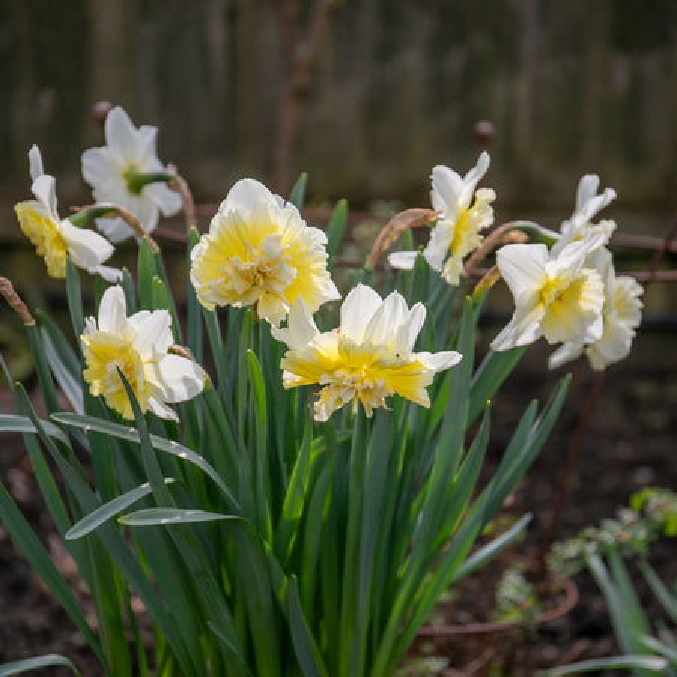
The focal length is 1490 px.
**Tell me the distance between the camera and the white petal at (358, 312).**
744 mm from the camera.

**How far away from the viewer does the clump of daffodil at (361, 354) sit?**
I'd estimate 728 mm.

**depth from camera for the green leaf at (154, 443)**
It's 791 mm away.

**What depth does the camera see the flower center at (109, 375) at?**
The camera is 761 mm from the flower center at (109, 375).

**Estimate the distance between the camera and the surface at (477, 215).**
840 mm from the camera.

**Work out how far the flower cluster at (304, 283) is from the camera's viewpoint.**
Maybe 745 mm.

**depth of the surface at (160, 567)**
Roughly 835 mm from the viewpoint.

